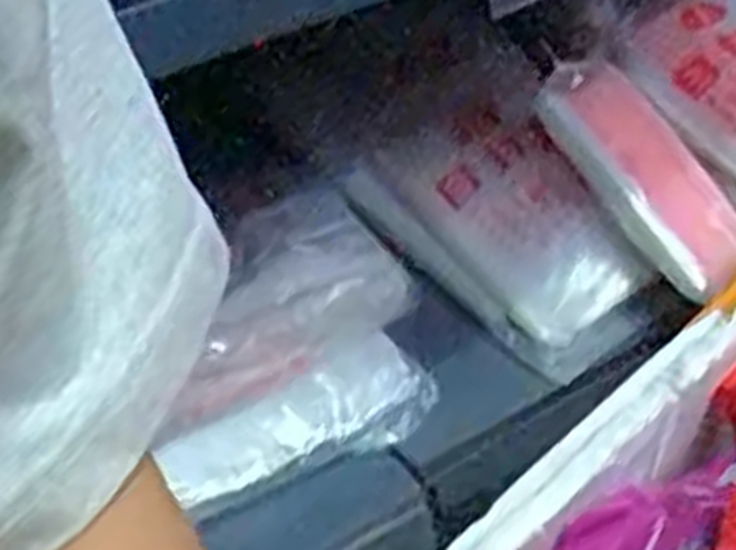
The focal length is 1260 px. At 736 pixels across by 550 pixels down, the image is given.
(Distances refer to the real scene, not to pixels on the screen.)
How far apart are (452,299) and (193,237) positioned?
557 millimetres

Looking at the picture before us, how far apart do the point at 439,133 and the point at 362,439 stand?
231 mm

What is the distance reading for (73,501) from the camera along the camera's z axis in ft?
0.978

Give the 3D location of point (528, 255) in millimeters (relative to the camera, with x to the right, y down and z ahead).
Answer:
(113, -14, 883)

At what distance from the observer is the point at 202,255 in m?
0.350

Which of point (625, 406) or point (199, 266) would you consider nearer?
point (199, 266)

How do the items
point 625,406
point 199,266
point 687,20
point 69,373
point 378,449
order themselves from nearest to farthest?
point 69,373 < point 199,266 < point 625,406 < point 378,449 < point 687,20

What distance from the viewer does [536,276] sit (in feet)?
2.895

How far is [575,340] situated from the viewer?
0.876 m

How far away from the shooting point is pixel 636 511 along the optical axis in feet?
2.293

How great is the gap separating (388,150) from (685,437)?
0.307 m

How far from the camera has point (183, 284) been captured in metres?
0.336

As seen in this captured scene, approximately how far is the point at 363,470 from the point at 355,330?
0.292 ft

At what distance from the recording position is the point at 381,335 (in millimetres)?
809

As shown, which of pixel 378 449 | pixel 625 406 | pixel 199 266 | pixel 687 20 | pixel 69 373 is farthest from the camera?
pixel 687 20

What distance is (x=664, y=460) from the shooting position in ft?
2.370

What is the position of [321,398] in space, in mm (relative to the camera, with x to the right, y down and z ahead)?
(-29, 77, 782)

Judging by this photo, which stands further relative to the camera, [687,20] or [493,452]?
[687,20]

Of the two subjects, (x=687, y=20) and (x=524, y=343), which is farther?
(x=687, y=20)

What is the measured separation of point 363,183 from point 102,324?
0.607 m

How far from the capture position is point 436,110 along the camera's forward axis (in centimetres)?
88.0

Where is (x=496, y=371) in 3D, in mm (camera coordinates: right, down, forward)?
(89, 67, 866)

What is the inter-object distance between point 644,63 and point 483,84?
0.401ft
